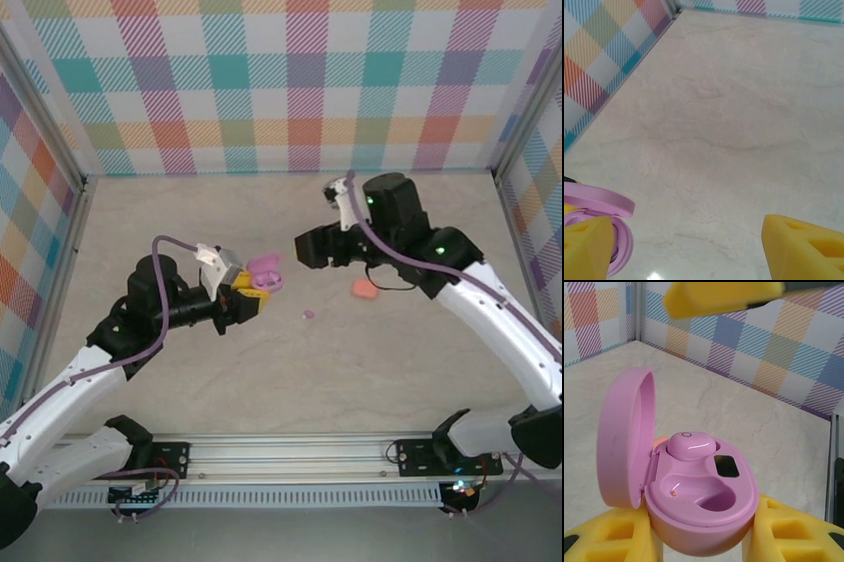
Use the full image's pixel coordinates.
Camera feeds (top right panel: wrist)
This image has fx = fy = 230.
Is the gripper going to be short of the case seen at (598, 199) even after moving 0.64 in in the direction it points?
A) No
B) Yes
B
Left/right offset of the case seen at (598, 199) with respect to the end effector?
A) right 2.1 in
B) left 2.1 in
B
